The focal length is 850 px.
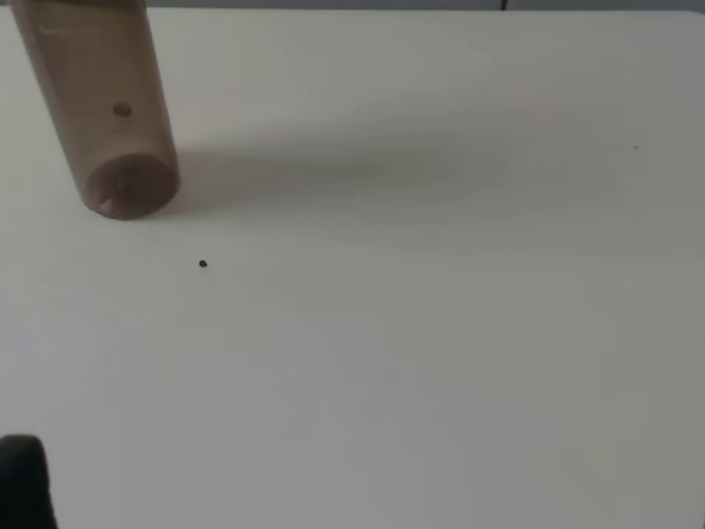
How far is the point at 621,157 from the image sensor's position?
56.3cm

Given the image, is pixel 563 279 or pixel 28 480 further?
pixel 563 279

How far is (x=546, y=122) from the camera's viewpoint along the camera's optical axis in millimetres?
587

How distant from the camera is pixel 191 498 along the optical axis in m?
0.389

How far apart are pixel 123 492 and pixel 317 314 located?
0.442 feet

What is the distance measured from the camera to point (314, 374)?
436 mm

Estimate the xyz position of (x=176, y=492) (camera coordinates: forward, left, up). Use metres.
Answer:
(0.391, 0.080, -0.103)

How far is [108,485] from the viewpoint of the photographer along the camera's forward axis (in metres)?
0.393

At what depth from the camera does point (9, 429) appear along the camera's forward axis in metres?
0.412

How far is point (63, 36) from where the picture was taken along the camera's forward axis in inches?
16.28

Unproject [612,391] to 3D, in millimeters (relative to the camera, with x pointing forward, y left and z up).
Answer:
(435, -132, -64)

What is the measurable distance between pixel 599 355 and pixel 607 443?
2.08 inches

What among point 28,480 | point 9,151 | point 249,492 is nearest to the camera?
point 28,480

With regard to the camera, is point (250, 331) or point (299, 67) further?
point (299, 67)

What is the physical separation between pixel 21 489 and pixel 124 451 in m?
0.299

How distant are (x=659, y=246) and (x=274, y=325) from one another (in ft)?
0.766

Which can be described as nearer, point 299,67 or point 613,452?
point 613,452

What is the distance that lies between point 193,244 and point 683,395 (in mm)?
279

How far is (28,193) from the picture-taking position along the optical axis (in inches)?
20.63

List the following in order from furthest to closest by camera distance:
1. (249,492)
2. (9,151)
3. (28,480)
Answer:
(9,151), (249,492), (28,480)

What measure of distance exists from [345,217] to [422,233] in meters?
0.048

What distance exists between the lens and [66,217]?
0.510 meters

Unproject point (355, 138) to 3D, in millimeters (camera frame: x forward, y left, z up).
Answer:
(570, -2, 85)
